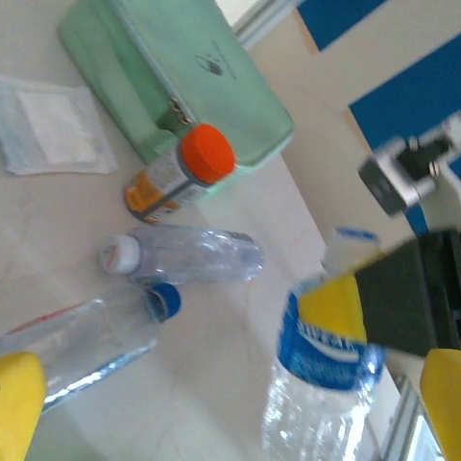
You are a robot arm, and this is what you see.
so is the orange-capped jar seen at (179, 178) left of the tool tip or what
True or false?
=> true
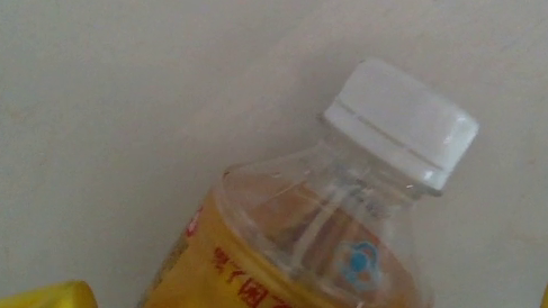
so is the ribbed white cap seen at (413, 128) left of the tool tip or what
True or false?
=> false
